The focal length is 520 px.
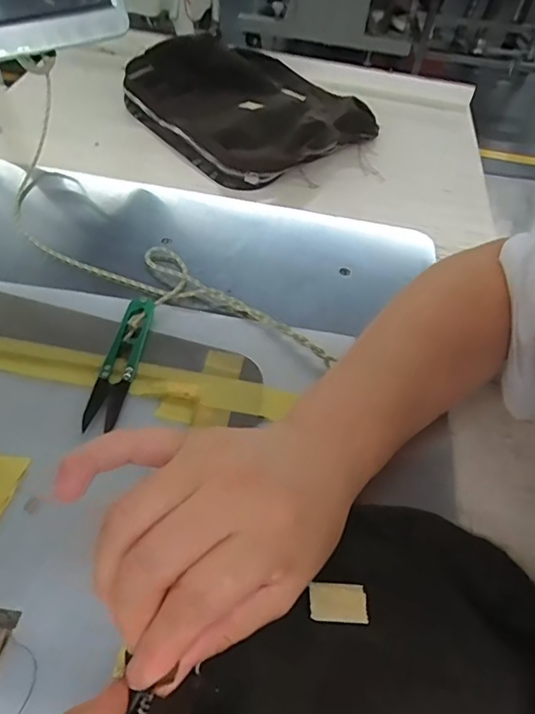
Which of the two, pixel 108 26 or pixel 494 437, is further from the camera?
pixel 108 26

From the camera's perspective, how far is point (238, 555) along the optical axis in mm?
179

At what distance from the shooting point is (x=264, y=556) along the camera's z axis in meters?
0.180

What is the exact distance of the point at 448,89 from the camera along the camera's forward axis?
68.5 centimetres

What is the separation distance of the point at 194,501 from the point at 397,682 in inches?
5.86

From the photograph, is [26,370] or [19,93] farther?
[19,93]

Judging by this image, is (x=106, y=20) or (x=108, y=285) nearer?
(x=108, y=285)

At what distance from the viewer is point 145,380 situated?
34.2cm

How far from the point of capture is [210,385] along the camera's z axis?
342 millimetres

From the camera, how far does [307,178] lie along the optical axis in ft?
1.672

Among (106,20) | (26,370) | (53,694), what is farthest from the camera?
(106,20)

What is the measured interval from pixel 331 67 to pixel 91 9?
1.089ft

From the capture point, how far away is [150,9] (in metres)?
2.063

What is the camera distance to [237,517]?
0.182 meters

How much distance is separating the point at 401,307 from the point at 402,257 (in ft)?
0.541

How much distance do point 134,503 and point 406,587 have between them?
0.163m

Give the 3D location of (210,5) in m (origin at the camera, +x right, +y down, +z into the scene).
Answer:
(-0.251, -1.554, 2.315)

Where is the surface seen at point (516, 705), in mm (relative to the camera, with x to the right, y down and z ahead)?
(117, 164, 247)

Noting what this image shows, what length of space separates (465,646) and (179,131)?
0.504m

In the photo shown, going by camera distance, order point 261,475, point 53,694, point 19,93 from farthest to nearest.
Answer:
1. point 19,93
2. point 53,694
3. point 261,475

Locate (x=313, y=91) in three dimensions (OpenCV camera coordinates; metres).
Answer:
(0.057, -0.332, 0.656)

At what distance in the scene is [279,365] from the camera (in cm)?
36.1

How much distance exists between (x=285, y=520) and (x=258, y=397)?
162 mm
